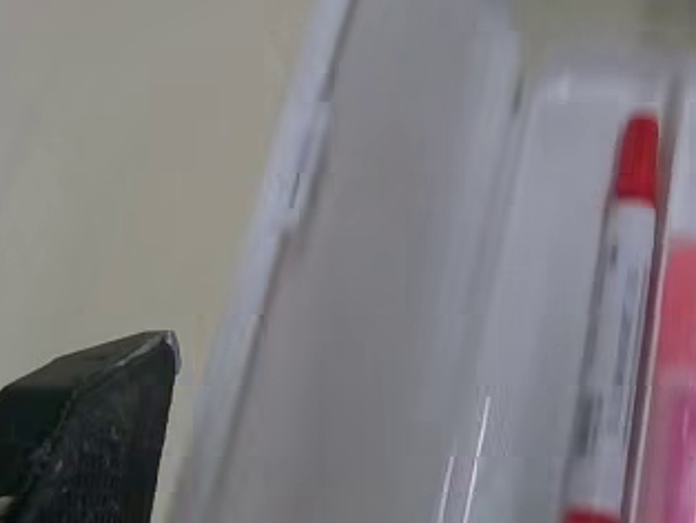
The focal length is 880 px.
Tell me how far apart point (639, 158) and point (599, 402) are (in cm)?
7.5

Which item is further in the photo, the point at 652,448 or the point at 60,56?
the point at 60,56

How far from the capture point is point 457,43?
249 mm

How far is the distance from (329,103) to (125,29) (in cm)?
17.0

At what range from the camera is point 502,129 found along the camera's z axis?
0.885ft

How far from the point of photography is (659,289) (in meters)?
0.23

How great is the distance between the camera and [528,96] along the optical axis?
0.907ft

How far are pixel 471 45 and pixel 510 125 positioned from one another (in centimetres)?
2.9

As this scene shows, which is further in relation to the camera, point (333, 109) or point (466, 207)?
point (466, 207)

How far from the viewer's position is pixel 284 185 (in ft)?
0.56

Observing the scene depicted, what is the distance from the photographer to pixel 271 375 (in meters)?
0.17

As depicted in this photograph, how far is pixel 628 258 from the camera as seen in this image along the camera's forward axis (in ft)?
0.78

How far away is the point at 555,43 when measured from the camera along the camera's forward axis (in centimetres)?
28.2

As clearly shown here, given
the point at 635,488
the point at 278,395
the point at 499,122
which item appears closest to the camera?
the point at 278,395

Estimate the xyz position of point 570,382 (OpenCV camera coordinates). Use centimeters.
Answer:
(6.2, 3.4, 23.9)

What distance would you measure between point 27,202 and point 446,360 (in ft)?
0.53

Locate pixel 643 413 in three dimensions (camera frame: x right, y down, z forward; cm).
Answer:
(7.7, 3.9, 22.2)

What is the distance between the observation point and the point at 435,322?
0.24 m

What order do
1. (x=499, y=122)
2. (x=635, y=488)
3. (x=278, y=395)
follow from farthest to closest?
(x=499, y=122)
(x=635, y=488)
(x=278, y=395)

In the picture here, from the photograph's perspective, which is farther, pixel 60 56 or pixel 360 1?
pixel 60 56

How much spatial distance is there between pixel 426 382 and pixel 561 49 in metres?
0.12

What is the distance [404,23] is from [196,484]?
125 mm

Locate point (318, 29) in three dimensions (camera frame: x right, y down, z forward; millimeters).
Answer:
(-6, -49, 185)
